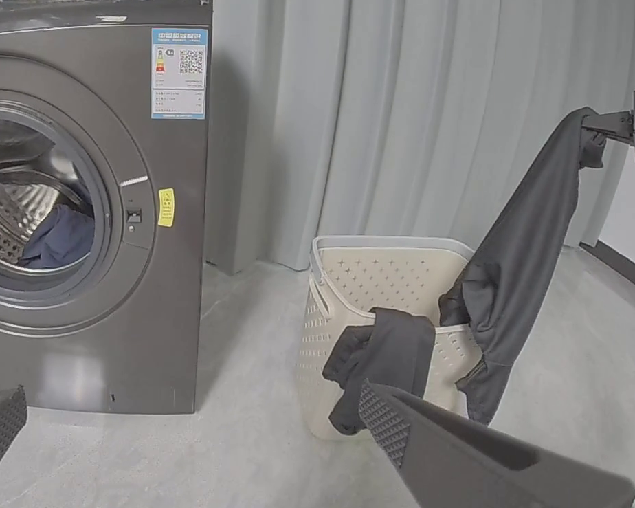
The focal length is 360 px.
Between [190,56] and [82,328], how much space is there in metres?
0.46

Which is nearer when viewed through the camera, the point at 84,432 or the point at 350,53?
the point at 84,432

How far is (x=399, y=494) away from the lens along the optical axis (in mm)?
660

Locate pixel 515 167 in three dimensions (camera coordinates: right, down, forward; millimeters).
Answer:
(840, -328, 1469)

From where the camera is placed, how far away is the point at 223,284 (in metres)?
1.15

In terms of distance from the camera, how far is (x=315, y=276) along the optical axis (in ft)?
2.19

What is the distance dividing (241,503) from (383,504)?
0.27 metres

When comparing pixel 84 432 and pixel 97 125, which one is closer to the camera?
pixel 97 125

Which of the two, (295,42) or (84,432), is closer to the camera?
(84,432)

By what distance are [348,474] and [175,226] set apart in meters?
0.58

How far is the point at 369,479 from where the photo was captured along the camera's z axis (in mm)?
679

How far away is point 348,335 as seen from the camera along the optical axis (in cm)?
56.8

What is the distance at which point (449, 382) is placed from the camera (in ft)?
2.15

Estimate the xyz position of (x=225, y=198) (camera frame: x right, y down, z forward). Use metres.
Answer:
(-0.277, -0.170, 1.064)

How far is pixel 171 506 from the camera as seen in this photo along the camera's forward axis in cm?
52.6

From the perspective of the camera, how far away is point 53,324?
0.48 metres

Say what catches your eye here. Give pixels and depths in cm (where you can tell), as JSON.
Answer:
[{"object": "cream laundry basket", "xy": [378, 264], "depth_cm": 82.5}, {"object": "drum", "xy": [56, 234], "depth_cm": 55.8}, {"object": "grey washing machine", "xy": [75, 167]}, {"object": "dark garment", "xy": [524, 249]}]

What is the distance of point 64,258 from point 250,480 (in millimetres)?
549
